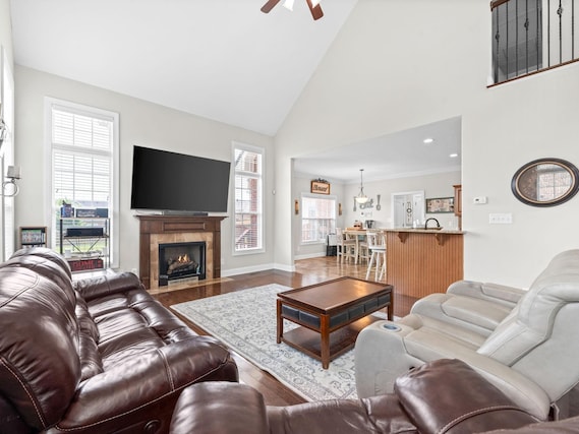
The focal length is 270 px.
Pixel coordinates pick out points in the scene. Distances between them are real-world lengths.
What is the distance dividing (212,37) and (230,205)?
2958 mm

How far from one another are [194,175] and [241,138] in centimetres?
153

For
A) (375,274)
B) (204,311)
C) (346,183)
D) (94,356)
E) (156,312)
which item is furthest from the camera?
(346,183)

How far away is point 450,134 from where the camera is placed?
467cm

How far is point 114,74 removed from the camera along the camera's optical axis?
13.1 ft

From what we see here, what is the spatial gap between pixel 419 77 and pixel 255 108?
2991 mm

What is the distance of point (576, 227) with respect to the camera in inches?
121

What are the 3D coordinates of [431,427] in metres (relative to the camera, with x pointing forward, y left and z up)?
(0.84, -0.43, -0.63)

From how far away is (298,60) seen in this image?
5.11 m

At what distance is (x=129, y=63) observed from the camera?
3.94 m

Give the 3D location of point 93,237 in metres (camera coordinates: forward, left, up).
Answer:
(3.74, 2.80, -0.29)

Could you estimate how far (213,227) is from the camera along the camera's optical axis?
17.1ft

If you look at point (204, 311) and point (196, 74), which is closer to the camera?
point (204, 311)

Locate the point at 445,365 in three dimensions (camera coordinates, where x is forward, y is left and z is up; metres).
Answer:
(1.06, -0.59, -0.56)

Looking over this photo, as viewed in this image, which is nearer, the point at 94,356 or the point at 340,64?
the point at 94,356

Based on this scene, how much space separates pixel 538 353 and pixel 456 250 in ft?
9.90

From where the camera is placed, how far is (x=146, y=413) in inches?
36.7

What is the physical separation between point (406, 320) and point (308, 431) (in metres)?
1.11

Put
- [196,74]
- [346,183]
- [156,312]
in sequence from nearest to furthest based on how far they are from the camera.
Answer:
[156,312]
[196,74]
[346,183]

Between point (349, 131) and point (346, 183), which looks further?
point (346, 183)

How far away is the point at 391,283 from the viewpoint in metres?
4.58

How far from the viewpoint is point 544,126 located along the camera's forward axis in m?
3.20

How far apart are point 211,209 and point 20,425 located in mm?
4499
